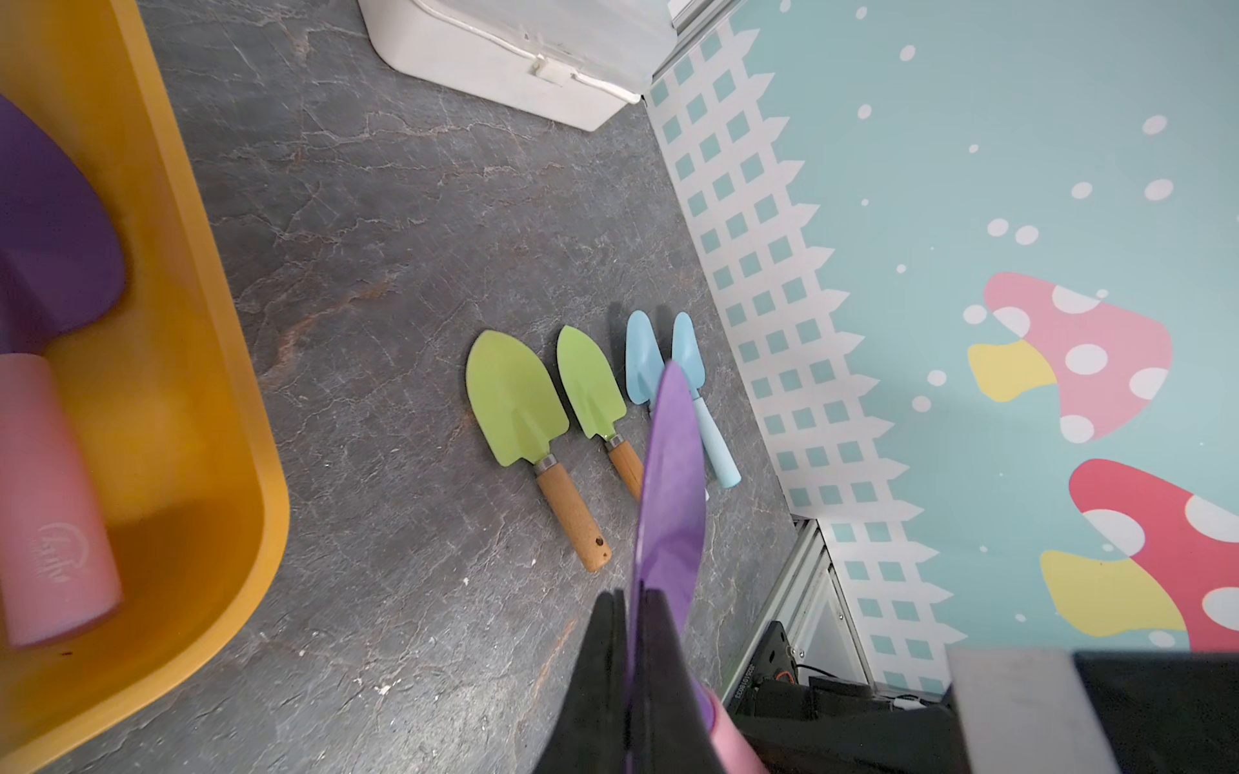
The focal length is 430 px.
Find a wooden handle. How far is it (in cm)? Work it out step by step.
Position in the image: (557, 485)
Edges: (547, 468), (602, 565)
Size in pixels = √((602 - 547)² + (565 - 468)²) = 112 px
Actual size ≈ 8.0 cm
Distance from the camera = focal length · actual size / size in pixels = 430 · 8.0 / 112 = 30.7 cm
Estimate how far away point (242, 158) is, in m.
0.253
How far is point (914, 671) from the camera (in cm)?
67.1
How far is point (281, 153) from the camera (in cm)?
26.8
